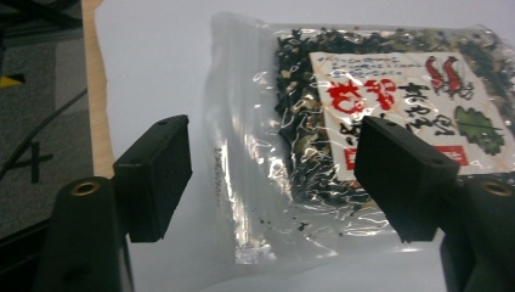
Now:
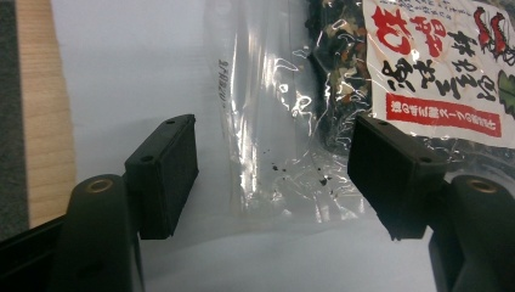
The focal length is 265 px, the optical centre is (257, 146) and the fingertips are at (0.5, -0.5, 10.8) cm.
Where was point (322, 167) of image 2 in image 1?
[297, 216]
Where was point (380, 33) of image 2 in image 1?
[335, 102]
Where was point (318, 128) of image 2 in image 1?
[290, 187]
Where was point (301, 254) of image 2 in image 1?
out of view
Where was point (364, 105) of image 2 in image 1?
[327, 161]
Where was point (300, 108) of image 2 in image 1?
[274, 174]
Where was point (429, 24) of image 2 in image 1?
[379, 84]
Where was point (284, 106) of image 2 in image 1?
[262, 174]
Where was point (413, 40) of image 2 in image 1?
[365, 101]
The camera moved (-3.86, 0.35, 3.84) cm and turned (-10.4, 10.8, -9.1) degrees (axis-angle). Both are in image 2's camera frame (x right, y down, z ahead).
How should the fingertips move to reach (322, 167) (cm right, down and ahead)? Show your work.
Match in image 1: (297, 216)
Lens distortion: small
Corrected for the turn = (297, 216) rotated by (10.4, -10.8, 9.1) degrees = (239, 167)
Shift in x = 239 − 322 = -83 px
Pixels from centre = 239 − 257 = -18 px
Depth = (focal length × move right − pixels from centre × move ahead) ÷ shift = (265 × (-3.86) − (-18) × 3.84) ÷ (-83) = (-1022.9 − (-69.12)) ÷ (-83) = -953.78 ÷ (-83) = 11.5 cm
Right of the camera = (x − centre x) × depth ÷ focal length = (322 − 257) × 11.5 ÷ 265 = 2.8 cm
Down from the camera = (y − centre y) × depth ÷ focal length = (167 − 146) × 11.5 ÷ 265 = 0.9 cm
From the fingertips = (right, down, depth) − fingertips = (2.8, 0.9, 11.5) − (0.5, -0.5, 10.8) = (2.3, 1.4, 0.7) cm
Is that point where the fingertips would close? maybe
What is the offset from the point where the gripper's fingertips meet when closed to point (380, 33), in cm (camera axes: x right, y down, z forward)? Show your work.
Match in image 1: (335, 102)
Lens distortion: small
Corrected for the turn = (335, 102) rotated by (10.4, -10.8, 9.1) degrees = (295, 63)
Shift in x = 295 − 380 = -85 px
Pixels from centre = 295 − 257 = 38 px
Depth = (focal length × move right − pixels from centre × move ahead) ÷ shift = (265 × (-3.86) − 38 × 3.84) ÷ (-85) = (-1022.9 − 145.92) ÷ (-85) = -1168.82 ÷ (-85) = 13.8 cm
Right of the camera = (x − centre x) × depth ÷ focal length = (380 − 257) × 13.8 ÷ 265 = 6.4 cm
Down from the camera = (y − centre y) × depth ÷ focal length = (33 − 146) × 13.8 ÷ 265 = -5.9 cm
From the fingertips = (right, down, depth) − fingertips = (6.4, -5.9, 13.8) − (0.5, -0.5, 10.8) = (5.9, -5.4, 3.0) cm
Is that point where the fingertips would close? no
